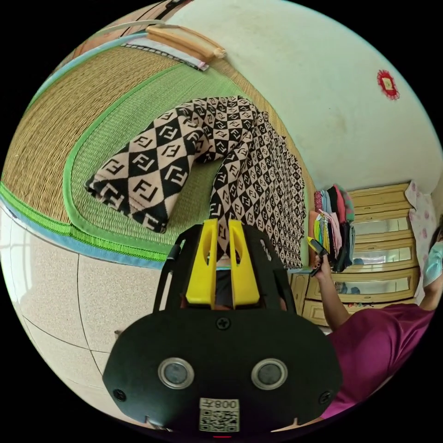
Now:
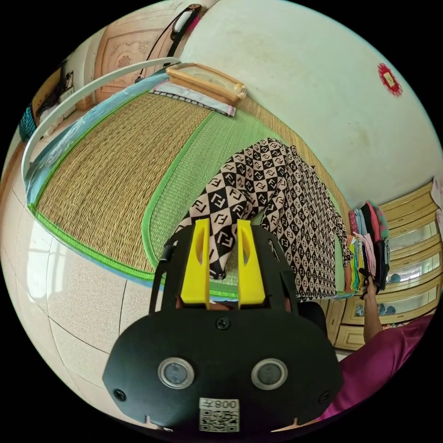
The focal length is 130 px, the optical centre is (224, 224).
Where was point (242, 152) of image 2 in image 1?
[205, 99]
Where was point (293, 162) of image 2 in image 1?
[262, 125]
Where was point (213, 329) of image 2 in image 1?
on the gripper
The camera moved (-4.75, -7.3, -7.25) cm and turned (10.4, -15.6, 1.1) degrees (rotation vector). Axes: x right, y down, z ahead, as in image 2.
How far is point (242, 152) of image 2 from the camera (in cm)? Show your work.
In image 1: (205, 99)
Lens distortion: too large to triangulate
Estimated depth: about 45.9 cm
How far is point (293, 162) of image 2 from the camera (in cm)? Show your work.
In image 1: (262, 125)
Lens distortion: too large to triangulate
Estimated depth: about 65.4 cm
